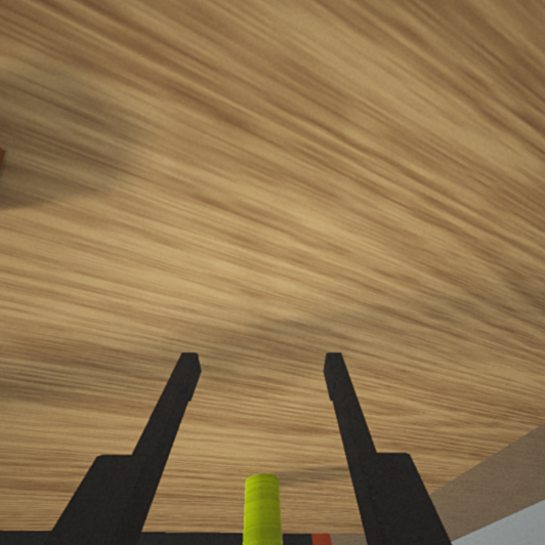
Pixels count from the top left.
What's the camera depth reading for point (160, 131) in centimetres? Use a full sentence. Measured from the camera, point (160, 131) is 8.5 cm away.
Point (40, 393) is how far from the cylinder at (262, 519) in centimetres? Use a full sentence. The estimated distance from point (40, 393) to the cylinder at (262, 519) is 21.2 cm.
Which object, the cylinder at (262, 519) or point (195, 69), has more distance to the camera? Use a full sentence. Comparing point (195, 69) and the cylinder at (262, 519), the more distant object is the cylinder at (262, 519).
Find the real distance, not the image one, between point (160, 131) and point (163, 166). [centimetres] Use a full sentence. The real-world distance between point (160, 131) and point (163, 166) is approximately 1.2 cm.
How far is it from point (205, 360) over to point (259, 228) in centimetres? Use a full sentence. Point (259, 228) lies at a distance from point (205, 360) of about 9.5 cm.
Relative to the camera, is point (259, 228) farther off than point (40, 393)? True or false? false
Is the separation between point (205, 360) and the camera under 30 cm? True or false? true
